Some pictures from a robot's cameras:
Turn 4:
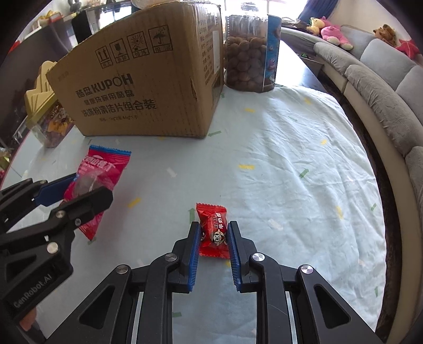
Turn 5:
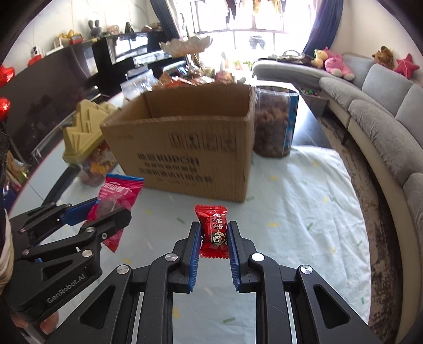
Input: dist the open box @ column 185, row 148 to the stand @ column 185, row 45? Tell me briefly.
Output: About 431 millimetres.
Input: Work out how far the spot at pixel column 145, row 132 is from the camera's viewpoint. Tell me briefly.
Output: Estimated at 191 millimetres.
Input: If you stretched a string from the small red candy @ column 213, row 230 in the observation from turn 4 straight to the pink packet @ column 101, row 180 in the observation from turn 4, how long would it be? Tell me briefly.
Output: Estimated: 96 millimetres.
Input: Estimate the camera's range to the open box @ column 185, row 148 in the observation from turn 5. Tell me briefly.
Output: Looks like 197 millimetres.
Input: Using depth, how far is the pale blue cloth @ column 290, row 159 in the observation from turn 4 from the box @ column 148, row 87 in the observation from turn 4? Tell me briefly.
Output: About 163 millimetres, straight-line.
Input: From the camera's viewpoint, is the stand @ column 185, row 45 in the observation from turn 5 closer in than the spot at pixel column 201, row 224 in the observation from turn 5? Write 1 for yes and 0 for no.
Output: 0
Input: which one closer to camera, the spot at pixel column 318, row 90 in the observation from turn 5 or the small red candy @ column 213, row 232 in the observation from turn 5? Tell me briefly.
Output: Should be the small red candy @ column 213, row 232 in the observation from turn 5.
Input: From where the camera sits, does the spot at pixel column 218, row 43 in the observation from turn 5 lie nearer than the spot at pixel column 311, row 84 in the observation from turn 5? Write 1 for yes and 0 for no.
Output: 0
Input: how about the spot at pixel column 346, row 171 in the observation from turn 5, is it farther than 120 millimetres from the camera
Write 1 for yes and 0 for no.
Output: 1
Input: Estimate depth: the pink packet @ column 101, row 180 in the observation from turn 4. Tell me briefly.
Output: Close to 105 millimetres.
